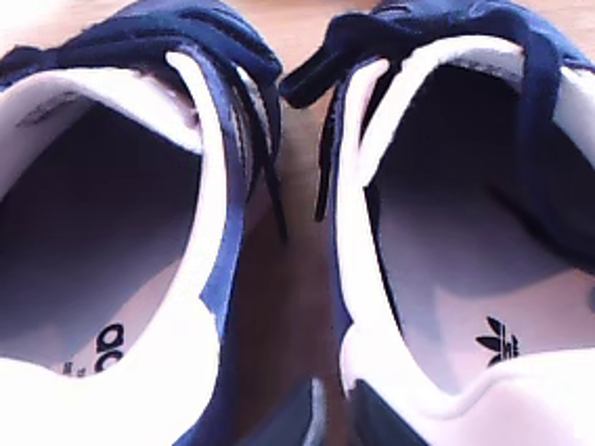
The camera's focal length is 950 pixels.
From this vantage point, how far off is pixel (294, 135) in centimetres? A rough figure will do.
37

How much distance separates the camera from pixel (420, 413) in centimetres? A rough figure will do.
16

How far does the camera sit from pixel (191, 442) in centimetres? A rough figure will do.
17

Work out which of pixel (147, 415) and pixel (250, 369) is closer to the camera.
pixel (147, 415)

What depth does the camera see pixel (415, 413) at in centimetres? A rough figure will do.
16

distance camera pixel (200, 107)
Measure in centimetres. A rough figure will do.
21

